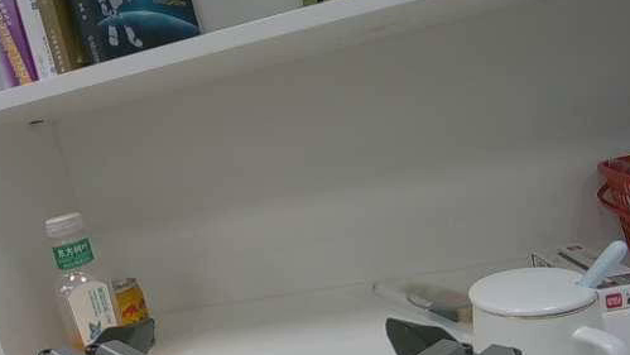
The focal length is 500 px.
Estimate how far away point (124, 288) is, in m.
0.62
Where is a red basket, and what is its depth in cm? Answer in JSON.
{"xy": [624, 193], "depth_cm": 53.5}
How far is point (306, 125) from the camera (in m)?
0.67
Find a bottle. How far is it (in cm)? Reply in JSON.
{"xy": [87, 311], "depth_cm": 53.7}
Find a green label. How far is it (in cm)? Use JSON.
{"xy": [71, 257], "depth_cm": 54.0}
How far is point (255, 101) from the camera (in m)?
0.67
